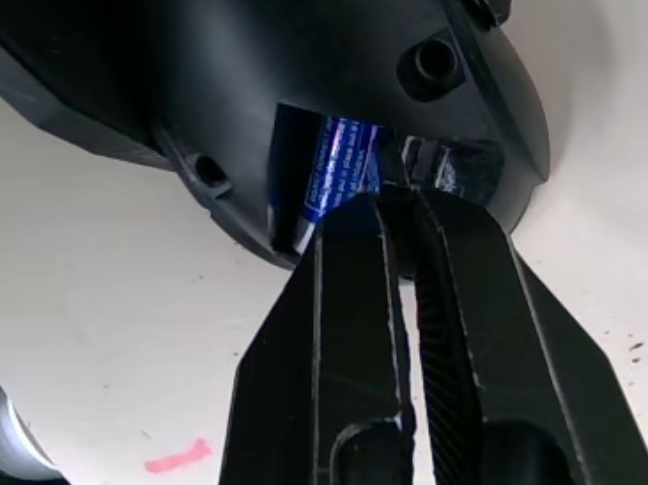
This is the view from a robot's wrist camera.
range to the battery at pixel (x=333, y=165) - 109 millimetres
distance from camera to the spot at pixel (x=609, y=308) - 141 millimetres
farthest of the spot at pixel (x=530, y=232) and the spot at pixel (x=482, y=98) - the spot at pixel (x=530, y=232)
